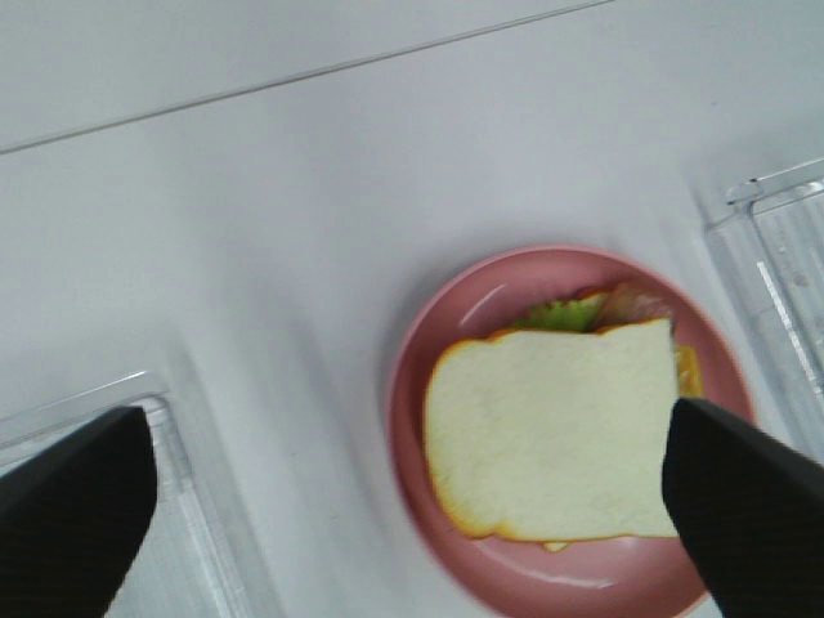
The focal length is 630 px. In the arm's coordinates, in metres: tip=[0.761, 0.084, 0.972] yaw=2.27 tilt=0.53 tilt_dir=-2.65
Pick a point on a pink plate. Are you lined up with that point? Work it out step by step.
Pink plate: pixel (616, 578)
Spot straight below the gripper: (347, 400)
Offset right in the image ≈ 0.150 m
Offset up in the image ≈ -0.093 m
Image right, in the arm's axes = (cos(yaw), sin(yaw)) = (cos(2.27), sin(2.27)) = (-0.644, 0.765)
Image up, in the arm's axes = (-sin(yaw), cos(yaw)) = (-0.765, -0.644)
Move = offset right · image right + offset up · image up = 0.150 · (-0.644, 0.765) + (-0.093) · (-0.765, -0.644) = (-0.025, 0.175) m
New position = tip + move = (0.761, 0.084) + (-0.025, 0.175) = (0.736, 0.259) m
Length of the move = √((-0.025)² + 0.175²) = 0.177 m
Lined up (within 0.02 m)? 0.177 ≥ 0.02, so no
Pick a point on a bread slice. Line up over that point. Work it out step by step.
Bread slice: pixel (547, 424)
Spot straight below the gripper: (347, 400)
Offset right in the image ≈ 0.099 m
Offset up in the image ≈ -0.009 m
Image right, in the arm's axes = (cos(yaw), sin(yaw)) = (cos(2.27), sin(2.27)) = (-0.644, 0.765)
Image up, in the arm's axes = (-sin(yaw), cos(yaw)) = (-0.765, -0.644)
Move = offset right · image right + offset up · image up = 0.099 · (-0.644, 0.765) + (-0.009) · (-0.765, -0.644) = (-0.057, 0.082) m
New position = tip + move = (0.761, 0.084) + (-0.057, 0.082) = (0.704, 0.166) m
Length of the move = √((-0.057)² + 0.082²) = 0.100 m
Lined up to begin with (within 0.02 m)? 0.100 ≥ 0.02, so no
